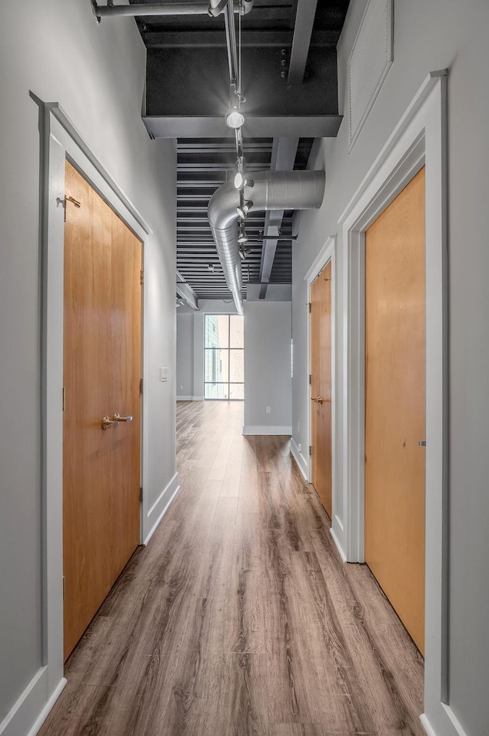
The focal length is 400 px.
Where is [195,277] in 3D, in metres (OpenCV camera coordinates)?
(-1.11, -2.04, 9.15)

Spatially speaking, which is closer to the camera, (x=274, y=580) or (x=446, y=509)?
(x=446, y=509)

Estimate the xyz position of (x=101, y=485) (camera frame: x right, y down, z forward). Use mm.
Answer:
(-707, 582, 2004)

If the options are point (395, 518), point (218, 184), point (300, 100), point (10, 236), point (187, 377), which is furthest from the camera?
point (187, 377)

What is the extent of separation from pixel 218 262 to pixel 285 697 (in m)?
6.98

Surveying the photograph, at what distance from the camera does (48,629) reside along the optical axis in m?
1.40

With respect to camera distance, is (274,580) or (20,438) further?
(274,580)

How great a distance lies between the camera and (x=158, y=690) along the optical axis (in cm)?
149

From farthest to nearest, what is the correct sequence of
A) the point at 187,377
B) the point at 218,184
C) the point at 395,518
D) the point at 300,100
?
the point at 187,377 > the point at 218,184 > the point at 300,100 > the point at 395,518

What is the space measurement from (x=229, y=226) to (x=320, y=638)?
3.18 m

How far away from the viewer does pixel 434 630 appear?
1.29 meters

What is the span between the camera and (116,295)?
2.20 metres

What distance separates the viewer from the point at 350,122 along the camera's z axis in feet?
7.61

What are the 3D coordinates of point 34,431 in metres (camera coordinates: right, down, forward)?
(-0.70, 0.21, 1.36)

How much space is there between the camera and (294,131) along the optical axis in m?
2.74

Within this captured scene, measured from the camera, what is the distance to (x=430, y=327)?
1.32m

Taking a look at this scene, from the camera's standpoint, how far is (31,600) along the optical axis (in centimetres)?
133

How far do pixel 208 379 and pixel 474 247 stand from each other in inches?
507

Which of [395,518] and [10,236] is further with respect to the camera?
[395,518]

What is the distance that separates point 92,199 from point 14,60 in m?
0.66

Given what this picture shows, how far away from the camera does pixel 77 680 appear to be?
1534mm

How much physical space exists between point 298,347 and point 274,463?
1.51 meters

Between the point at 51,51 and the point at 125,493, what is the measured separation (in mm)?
2074
